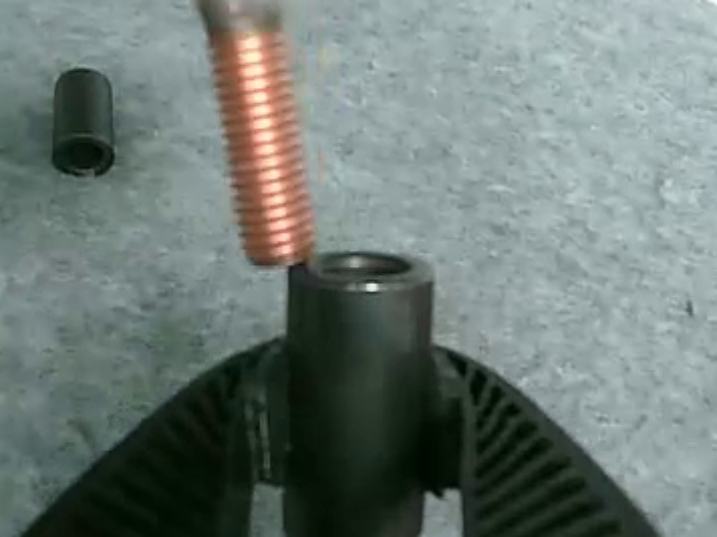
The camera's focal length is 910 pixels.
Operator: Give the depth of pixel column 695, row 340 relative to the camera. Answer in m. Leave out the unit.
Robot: 0.271
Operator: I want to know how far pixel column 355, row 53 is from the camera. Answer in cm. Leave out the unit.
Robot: 34.6
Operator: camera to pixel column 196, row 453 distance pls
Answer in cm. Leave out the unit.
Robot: 10.3
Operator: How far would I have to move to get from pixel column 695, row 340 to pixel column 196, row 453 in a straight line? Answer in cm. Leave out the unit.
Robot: 20.6
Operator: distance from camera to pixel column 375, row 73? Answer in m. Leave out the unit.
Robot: 0.340
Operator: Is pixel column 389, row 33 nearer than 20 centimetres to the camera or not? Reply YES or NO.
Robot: NO.
